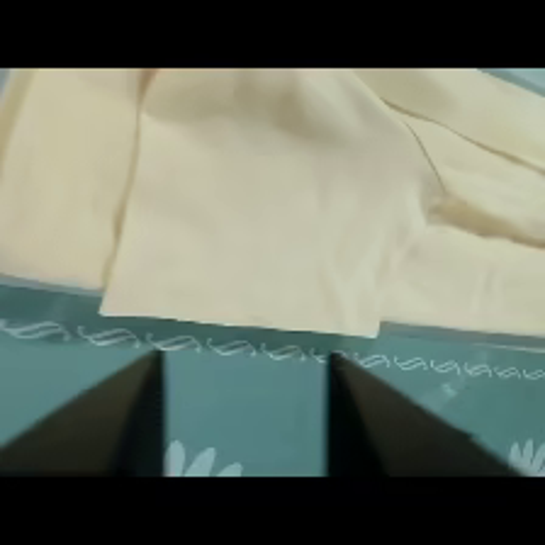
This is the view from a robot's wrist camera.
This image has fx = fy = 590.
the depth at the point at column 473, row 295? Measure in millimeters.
It's roughly 422 mm from the lens.
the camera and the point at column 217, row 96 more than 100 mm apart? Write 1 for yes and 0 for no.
1
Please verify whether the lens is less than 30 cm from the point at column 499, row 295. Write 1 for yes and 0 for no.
0
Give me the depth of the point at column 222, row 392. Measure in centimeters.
32.8 cm.
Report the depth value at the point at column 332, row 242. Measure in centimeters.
Looks like 35.3 cm.
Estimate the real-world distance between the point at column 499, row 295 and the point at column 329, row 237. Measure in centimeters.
~16.7 cm
